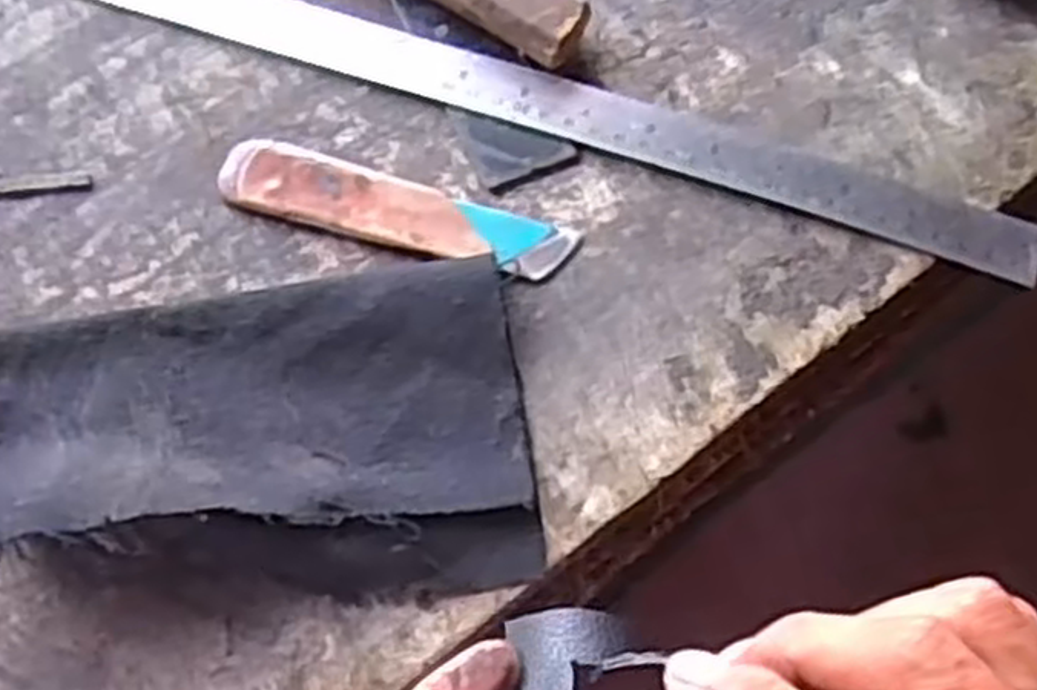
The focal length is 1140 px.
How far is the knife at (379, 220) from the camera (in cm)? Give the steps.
Edges: (223, 164), (570, 257)
Real size parallel to the image plane: about 13.2 cm
Apparent size = sqrt((570 - 223)^2 + (257 - 164)^2) = 359 px
Distance from the camera = focal length * real size / apparent size = 1140 * 13.2 / 359 = 41.9 cm
